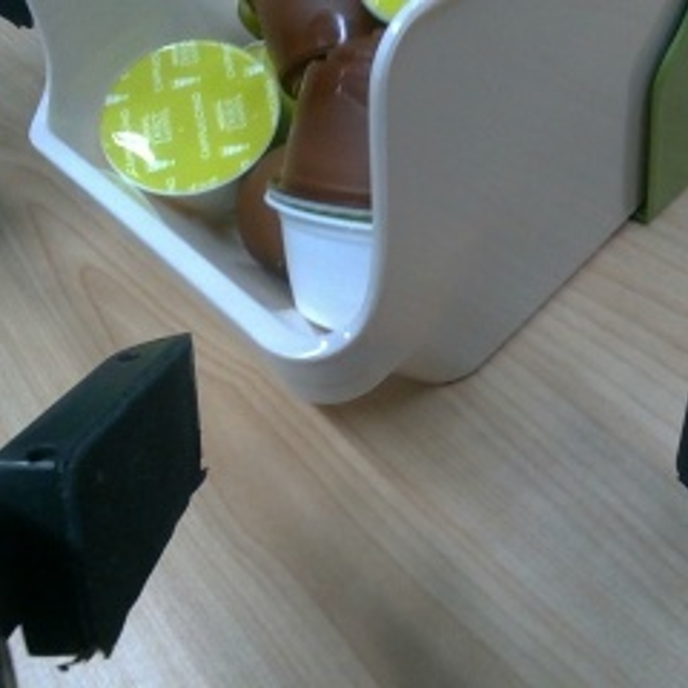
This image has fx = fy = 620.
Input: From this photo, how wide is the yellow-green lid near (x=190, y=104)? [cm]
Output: My estimate is 5.1 centimeters.
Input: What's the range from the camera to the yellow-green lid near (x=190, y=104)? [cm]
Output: The depth is 18.2 centimeters.
